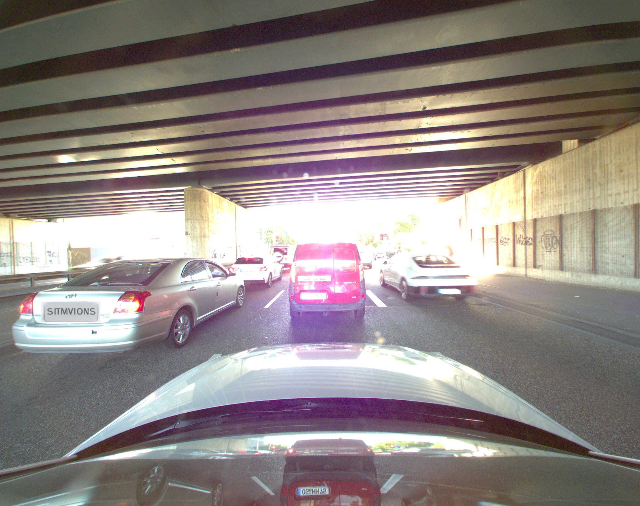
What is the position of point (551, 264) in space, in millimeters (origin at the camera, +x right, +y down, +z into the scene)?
(8621, 505, 9088)

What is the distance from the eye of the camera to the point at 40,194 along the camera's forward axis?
586 inches

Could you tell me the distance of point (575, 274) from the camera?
820 cm

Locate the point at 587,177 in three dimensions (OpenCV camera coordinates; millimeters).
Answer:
(8478, -2354, 7722)

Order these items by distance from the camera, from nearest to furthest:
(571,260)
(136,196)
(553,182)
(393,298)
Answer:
1. (393,298)
2. (571,260)
3. (553,182)
4. (136,196)

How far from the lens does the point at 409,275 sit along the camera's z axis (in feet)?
22.8

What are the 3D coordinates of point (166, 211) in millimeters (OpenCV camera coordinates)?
(-14166, -3506, 21400)

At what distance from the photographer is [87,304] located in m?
3.06

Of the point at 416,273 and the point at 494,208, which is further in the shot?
the point at 494,208

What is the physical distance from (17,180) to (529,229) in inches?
949

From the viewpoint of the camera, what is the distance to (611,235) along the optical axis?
7.13 m

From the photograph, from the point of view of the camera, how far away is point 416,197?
59.3ft

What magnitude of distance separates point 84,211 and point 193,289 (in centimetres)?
2452

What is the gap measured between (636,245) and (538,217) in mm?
3271

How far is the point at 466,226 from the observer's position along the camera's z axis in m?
14.6

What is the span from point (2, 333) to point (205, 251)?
855 cm

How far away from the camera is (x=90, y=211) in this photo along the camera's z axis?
2013cm

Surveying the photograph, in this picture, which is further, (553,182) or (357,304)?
(553,182)

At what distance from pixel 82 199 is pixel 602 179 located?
25.7 metres

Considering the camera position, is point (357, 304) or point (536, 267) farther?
point (536, 267)

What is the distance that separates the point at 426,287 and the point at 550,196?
726cm

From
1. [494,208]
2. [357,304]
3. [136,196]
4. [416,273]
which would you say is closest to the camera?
[357,304]

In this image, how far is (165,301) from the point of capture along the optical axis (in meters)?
3.53
